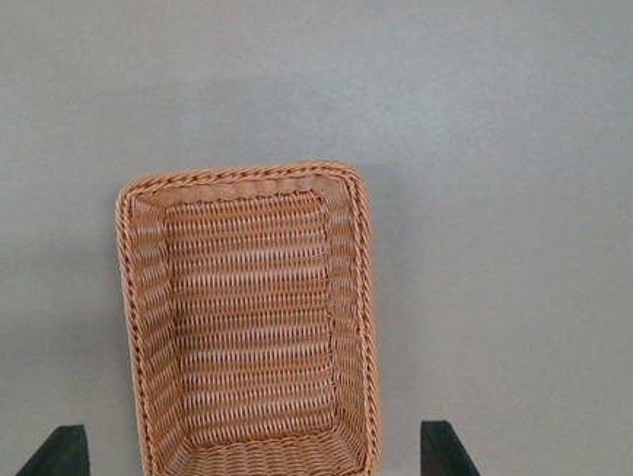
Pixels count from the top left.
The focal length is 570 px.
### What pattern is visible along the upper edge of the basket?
A braided, rope-like pattern

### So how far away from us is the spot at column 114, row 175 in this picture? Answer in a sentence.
The depth is 59.2 centimetres.

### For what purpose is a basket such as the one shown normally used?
It is normally used for holding or storing small items.

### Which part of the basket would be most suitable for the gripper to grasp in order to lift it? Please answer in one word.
Rim

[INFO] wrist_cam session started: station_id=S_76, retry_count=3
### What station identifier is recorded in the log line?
The recorded station identifier is S_76.

